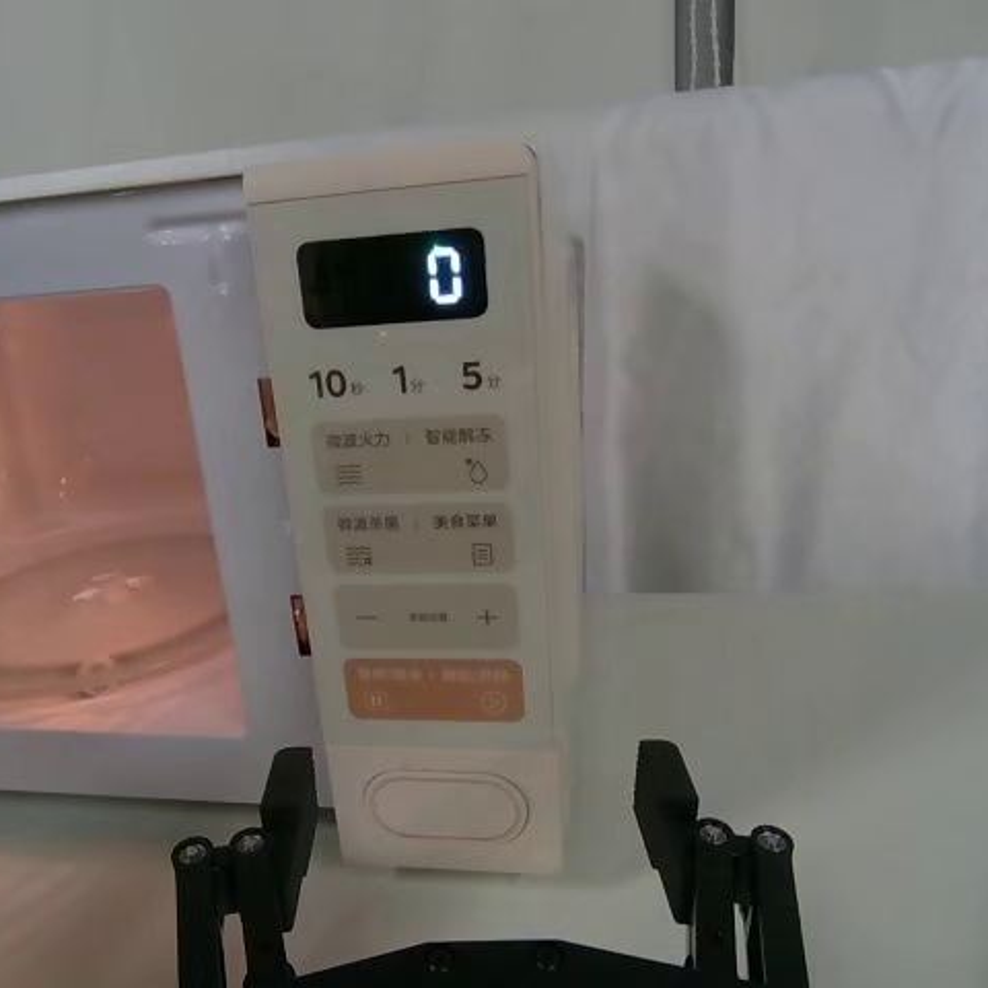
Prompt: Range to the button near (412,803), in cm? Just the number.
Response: 27.9

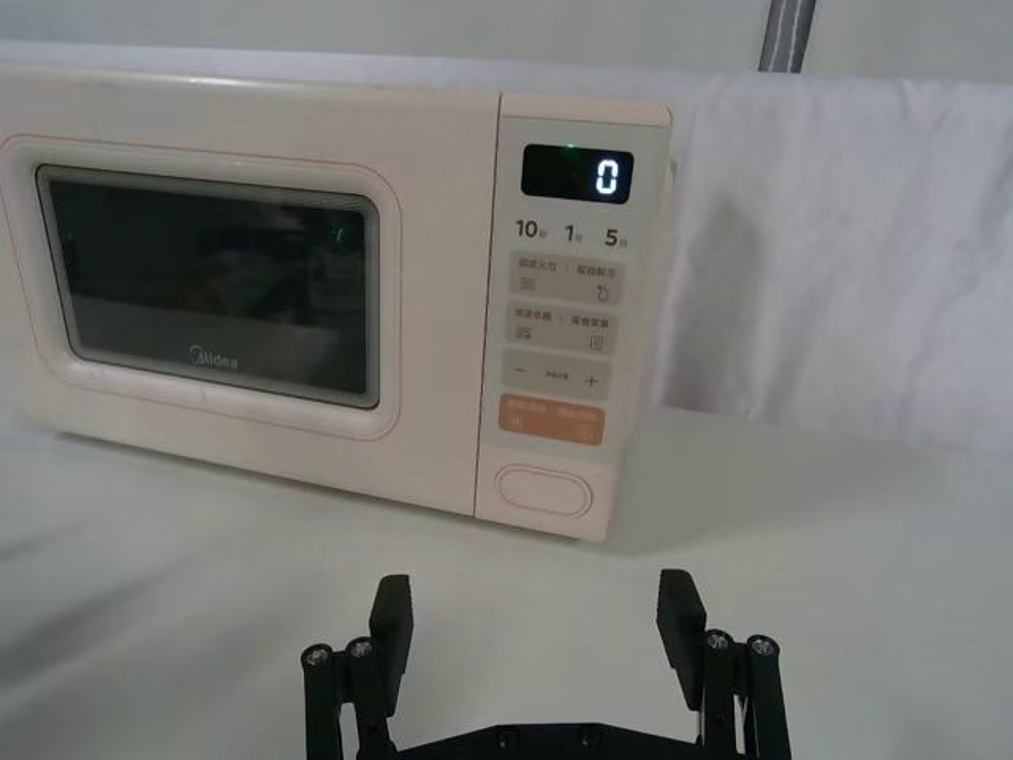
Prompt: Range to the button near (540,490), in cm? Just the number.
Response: 36.1

